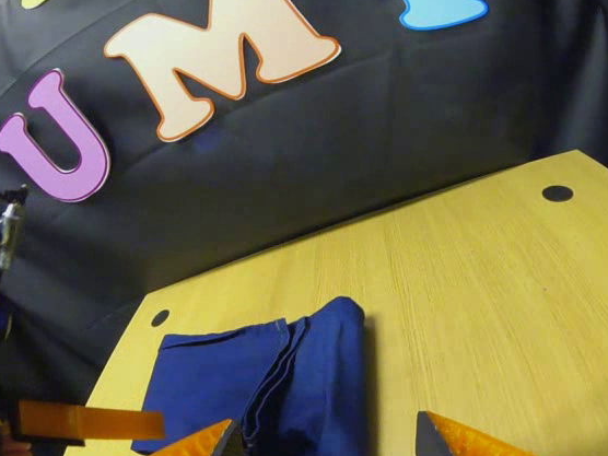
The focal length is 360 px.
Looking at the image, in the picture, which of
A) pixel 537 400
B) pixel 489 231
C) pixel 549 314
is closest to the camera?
pixel 537 400

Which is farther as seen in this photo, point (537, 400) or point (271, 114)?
point (271, 114)

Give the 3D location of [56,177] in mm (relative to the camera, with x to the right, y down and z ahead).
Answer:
(-579, -158, 672)

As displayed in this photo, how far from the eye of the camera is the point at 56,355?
0.917 m

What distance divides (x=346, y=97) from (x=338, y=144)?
10.1 cm

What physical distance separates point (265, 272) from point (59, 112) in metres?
0.621

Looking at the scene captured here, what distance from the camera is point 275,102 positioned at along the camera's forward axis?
596 millimetres

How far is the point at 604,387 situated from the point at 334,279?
447 millimetres

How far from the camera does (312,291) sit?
0.581 metres

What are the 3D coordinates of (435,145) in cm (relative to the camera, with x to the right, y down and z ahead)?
(24.1, -18.1, 61.3)

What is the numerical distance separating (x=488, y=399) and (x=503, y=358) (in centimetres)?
5.8

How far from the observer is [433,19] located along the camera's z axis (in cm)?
49.2

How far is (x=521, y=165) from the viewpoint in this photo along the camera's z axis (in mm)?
622

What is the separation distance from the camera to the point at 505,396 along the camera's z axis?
10.74 inches

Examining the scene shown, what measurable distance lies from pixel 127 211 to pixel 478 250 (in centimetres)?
70.8

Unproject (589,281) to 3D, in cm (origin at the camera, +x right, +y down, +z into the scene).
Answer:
(35.8, 6.1, 33.1)

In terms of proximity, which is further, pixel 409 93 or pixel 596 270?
pixel 409 93

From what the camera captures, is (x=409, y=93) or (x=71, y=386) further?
(x=71, y=386)

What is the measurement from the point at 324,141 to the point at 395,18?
300 millimetres

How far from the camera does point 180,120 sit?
24.42 inches

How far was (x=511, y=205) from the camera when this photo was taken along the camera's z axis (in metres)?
0.535

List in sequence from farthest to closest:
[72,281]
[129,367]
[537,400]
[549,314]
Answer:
[72,281]
[129,367]
[549,314]
[537,400]

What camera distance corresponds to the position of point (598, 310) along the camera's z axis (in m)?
0.292
